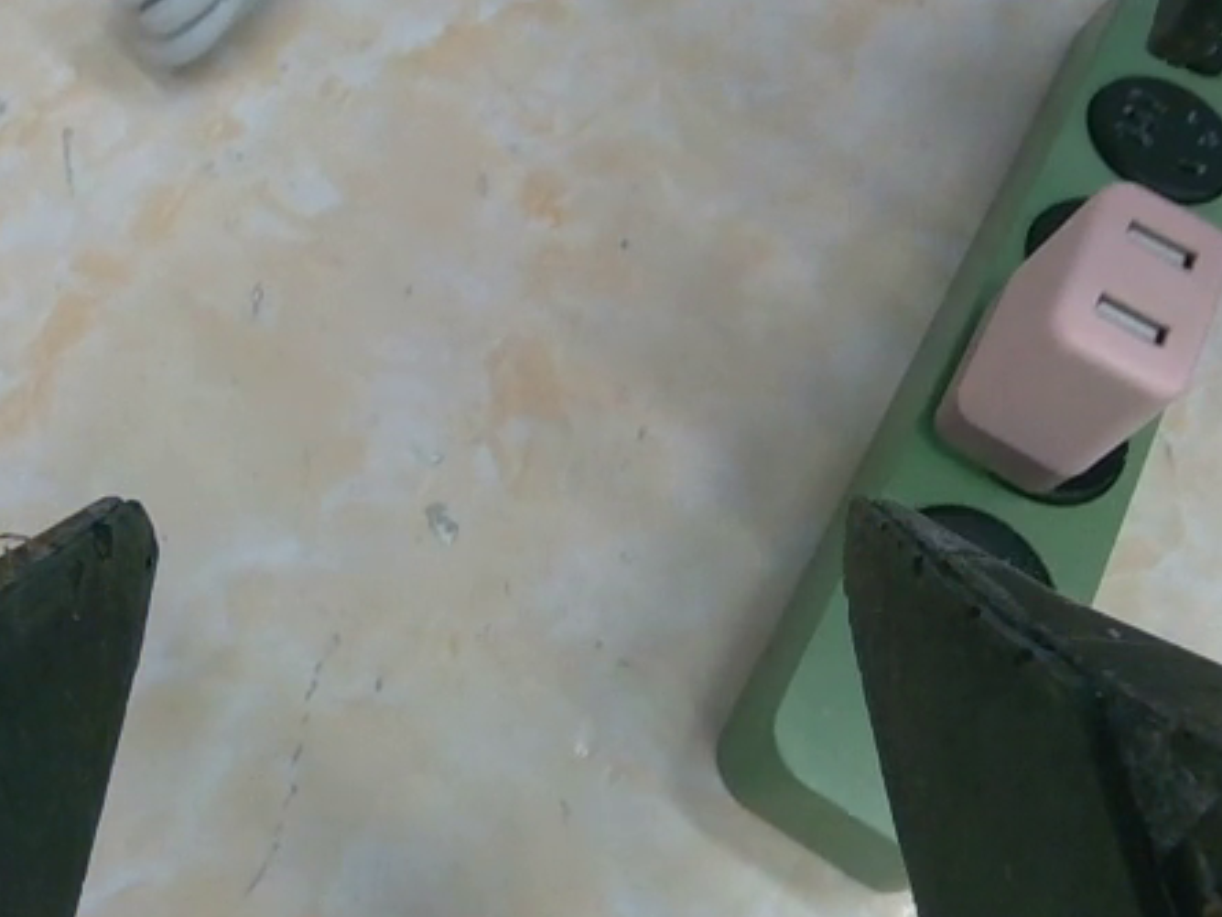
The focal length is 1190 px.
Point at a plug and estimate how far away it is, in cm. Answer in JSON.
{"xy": [1086, 347], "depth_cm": 19.2}
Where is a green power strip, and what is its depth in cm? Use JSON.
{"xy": [1157, 127], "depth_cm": 27.9}
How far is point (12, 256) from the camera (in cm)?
25.8
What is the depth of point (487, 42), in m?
0.303
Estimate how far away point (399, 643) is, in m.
0.232
